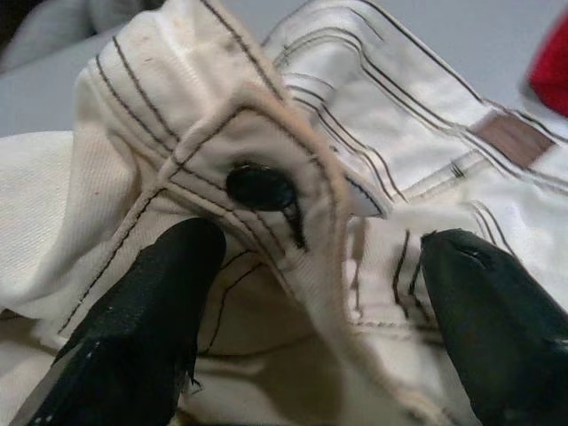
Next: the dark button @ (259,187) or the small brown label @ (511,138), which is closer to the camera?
The dark button.
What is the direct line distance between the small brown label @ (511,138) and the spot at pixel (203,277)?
19 cm.
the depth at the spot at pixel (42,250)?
10 cm.
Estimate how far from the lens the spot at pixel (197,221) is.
9 cm.
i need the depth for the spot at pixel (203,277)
8 cm.
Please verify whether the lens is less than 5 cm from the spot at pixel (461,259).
No.
